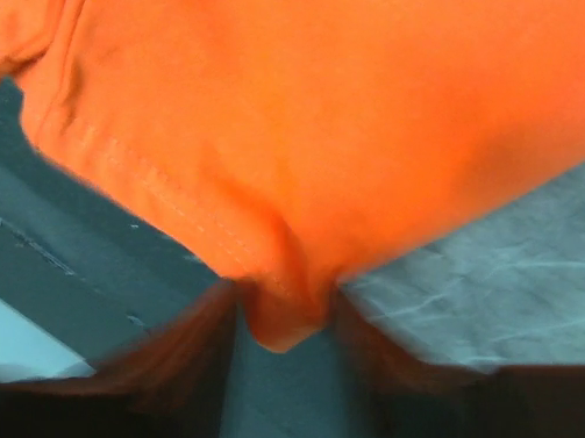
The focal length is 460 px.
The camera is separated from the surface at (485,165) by 11.0 centimeters.
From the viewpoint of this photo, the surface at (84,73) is 12.9 centimeters away.
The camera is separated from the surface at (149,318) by 19.0 centimeters.
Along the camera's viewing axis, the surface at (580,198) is 11.1 centimeters out.
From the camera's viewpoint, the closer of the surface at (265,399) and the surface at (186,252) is the surface at (186,252).
